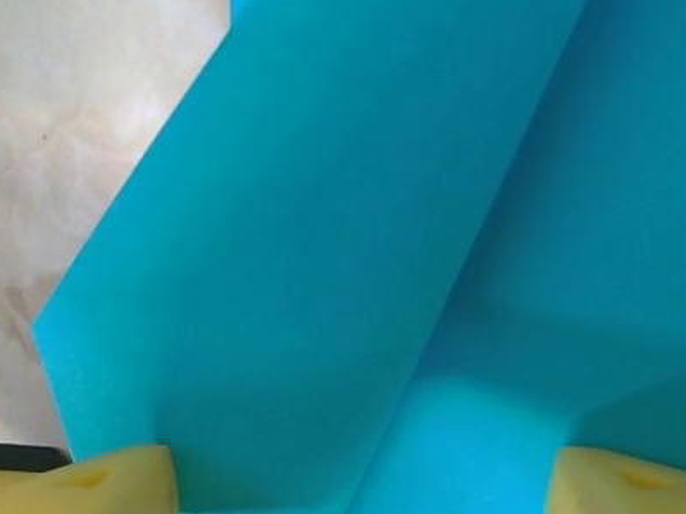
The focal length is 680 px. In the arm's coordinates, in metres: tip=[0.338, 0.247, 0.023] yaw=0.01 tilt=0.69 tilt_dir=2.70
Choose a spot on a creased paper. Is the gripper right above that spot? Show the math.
Creased paper: at (536, 145)
Where the gripper would land: (420, 439)
Offset right in the image ≈ 0.017 m
Offset up in the image ≈ 0.046 m
Image right, in the arm's axes = (cos(yaw), sin(yaw)) = (cos(0.01), sin(0.01)) = (1.000, 0.010)
Image up, in the arm's axes = (-sin(yaw), cos(yaw)) = (-0.010, 1.000)
Move = offset right * image right + offset up * image up = 0.017 * (1.000, 0.010) + 0.046 * (-0.010, 1.000) = (0.017, 0.046) m
Target = tip + move = (0.338, 0.247) + (0.017, 0.046) = (0.355, 0.293) m
Length of the move = sqrt(0.017^2 + 0.046^2) = 0.049 m
Lined up (within 0.02 m)? 0.049 >= 0.02, so no
